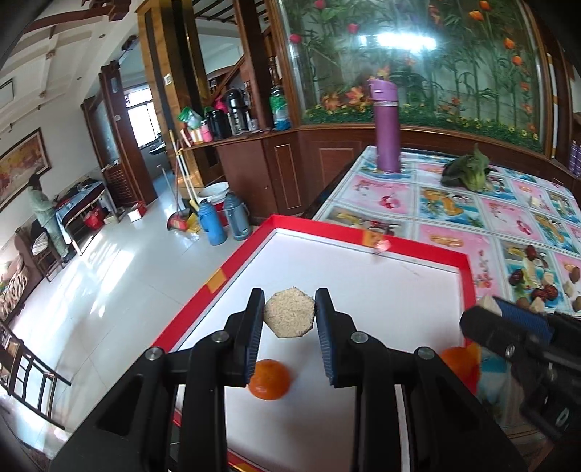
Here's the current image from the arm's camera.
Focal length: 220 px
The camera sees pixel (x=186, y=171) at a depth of 1.83 m.
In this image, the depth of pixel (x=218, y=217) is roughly 1.66 m.
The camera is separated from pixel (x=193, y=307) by 0.20 m.
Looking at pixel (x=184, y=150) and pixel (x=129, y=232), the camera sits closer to pixel (x=184, y=150).
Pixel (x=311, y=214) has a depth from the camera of 0.37 m.
